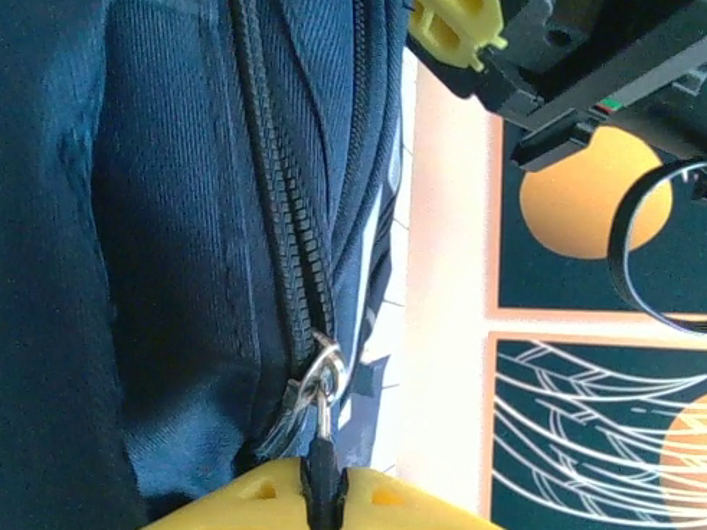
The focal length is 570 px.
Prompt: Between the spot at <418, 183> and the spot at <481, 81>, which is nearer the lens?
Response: The spot at <481, 81> is nearer.

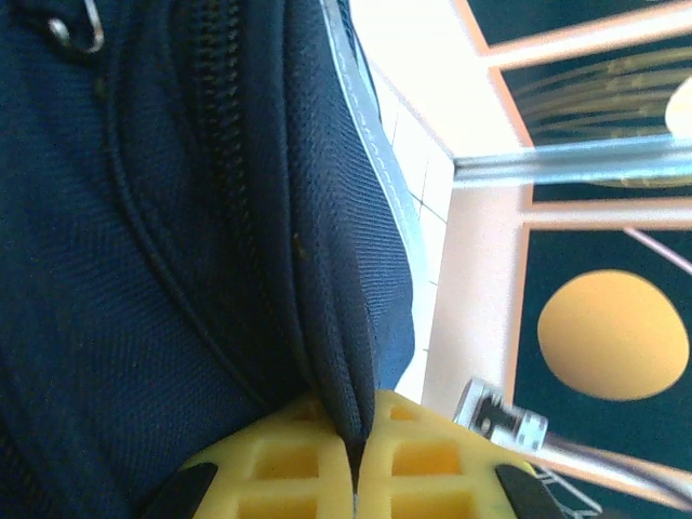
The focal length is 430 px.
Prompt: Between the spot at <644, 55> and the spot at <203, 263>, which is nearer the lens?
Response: The spot at <203, 263> is nearer.

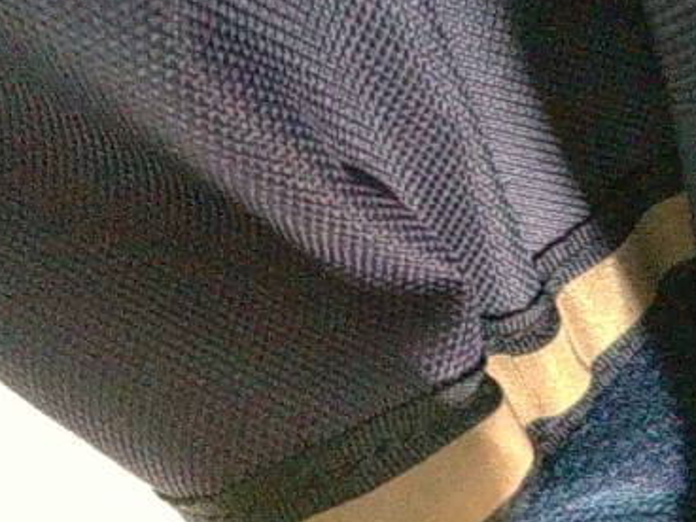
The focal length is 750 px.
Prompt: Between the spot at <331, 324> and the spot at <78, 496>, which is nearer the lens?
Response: The spot at <331, 324> is nearer.

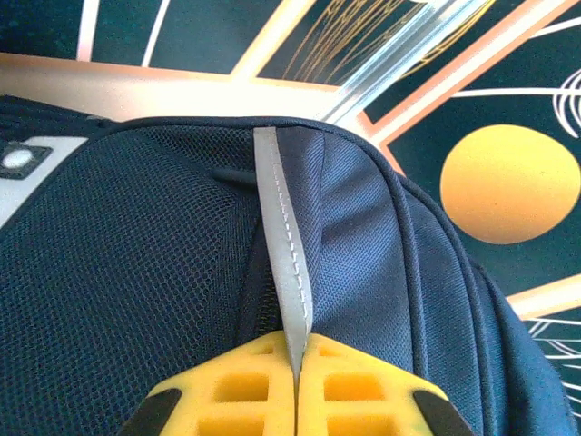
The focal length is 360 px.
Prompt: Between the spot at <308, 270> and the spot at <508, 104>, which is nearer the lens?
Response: The spot at <308, 270> is nearer.

